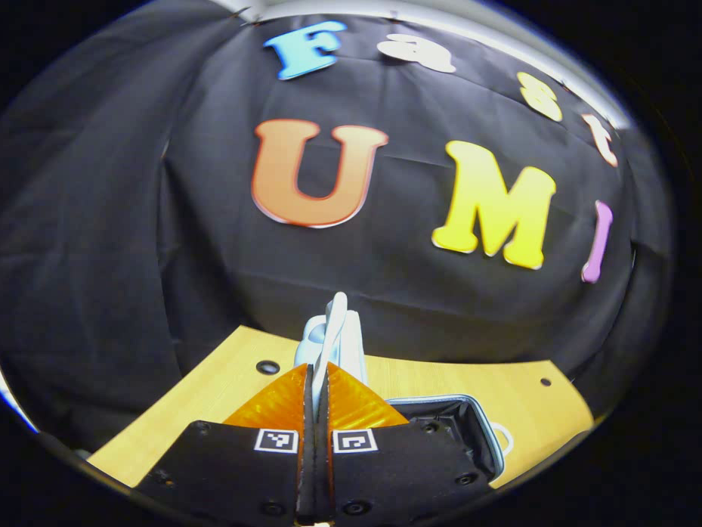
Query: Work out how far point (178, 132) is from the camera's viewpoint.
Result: Seen from the camera, point (178, 132) lies at a depth of 438mm.
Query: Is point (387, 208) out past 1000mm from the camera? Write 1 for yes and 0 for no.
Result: 0
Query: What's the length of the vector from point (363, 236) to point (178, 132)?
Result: Point (178, 132) lies at a distance from point (363, 236) of about 594mm.
